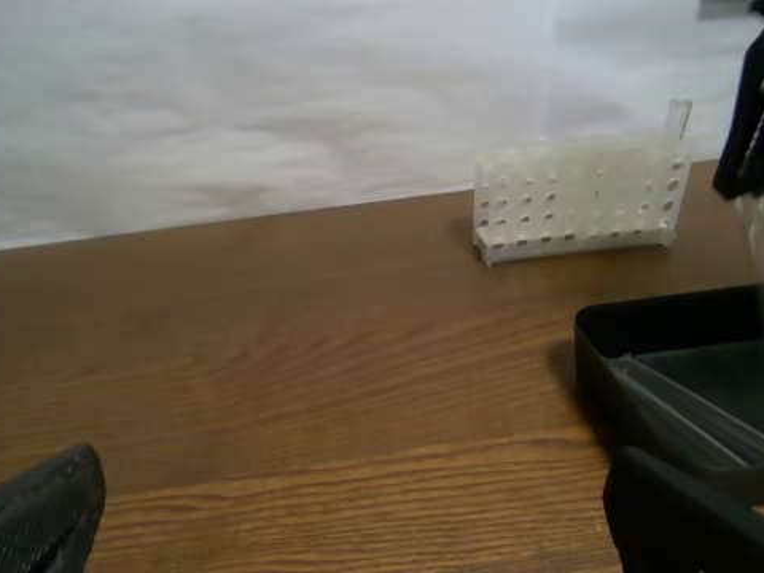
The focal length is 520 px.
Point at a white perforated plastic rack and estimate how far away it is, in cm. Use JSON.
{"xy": [575, 196], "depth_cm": 45.2}
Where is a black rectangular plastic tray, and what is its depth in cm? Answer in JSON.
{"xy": [696, 319], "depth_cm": 34.4}
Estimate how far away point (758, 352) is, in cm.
34.3
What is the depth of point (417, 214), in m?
0.589
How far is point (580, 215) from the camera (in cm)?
46.2
